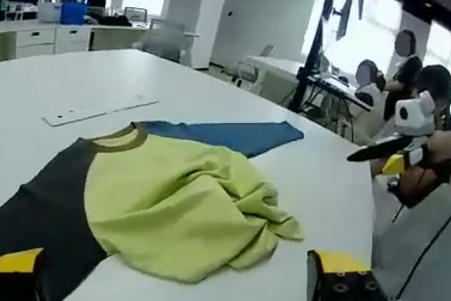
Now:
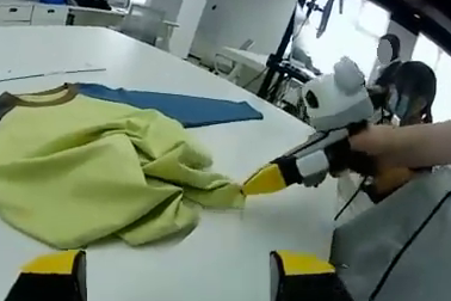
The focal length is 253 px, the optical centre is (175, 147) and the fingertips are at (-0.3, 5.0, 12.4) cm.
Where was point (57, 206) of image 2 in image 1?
[177, 248]
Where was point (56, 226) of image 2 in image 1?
[181, 265]
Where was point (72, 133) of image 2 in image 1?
[165, 180]
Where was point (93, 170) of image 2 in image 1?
[200, 214]
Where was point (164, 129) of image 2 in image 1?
[240, 168]
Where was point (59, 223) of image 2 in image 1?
[183, 263]
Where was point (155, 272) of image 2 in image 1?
[255, 291]
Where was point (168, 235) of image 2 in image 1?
[261, 257]
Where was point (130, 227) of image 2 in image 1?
[237, 256]
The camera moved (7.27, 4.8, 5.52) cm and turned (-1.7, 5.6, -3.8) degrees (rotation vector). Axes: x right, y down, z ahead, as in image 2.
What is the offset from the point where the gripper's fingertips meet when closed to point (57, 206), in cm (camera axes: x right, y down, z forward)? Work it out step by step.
In image 1: (177, 248)
Lens distortion: too large to triangulate
Depth ~ 20.1 cm
Right of the camera ~ -10.3 cm
Down from the camera ~ 5.2 cm
From the fingertips = (right, down, depth) - fingertips = (-10.3, 5.2, 20.1) - (-0.3, 5.0, 12.4) = (-10.0, 0.2, 7.7) cm
Between the fingers? no
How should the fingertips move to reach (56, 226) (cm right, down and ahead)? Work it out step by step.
In image 1: (181, 265)
Lens distortion: too large to triangulate
Depth ~ 18.4 cm
Right of the camera ~ -9.7 cm
Down from the camera ~ 6.5 cm
From the fingertips = (right, down, depth) - fingertips = (-9.7, 6.5, 18.4) - (-0.3, 5.0, 12.4) = (-9.4, 1.5, 6.0) cm
Between the fingers? no
